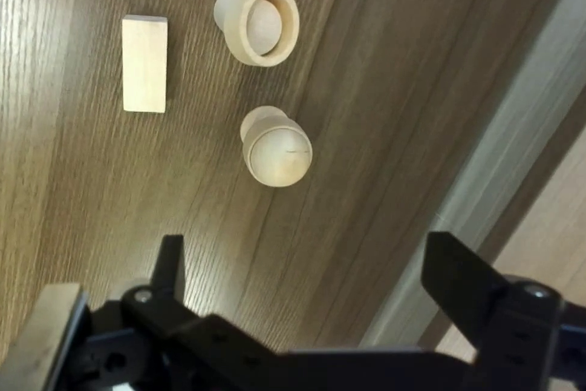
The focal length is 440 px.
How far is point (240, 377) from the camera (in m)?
0.078
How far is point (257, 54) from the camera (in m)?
0.242
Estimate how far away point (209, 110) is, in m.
0.348
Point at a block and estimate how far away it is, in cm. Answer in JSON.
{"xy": [146, 29], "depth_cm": 28.9}
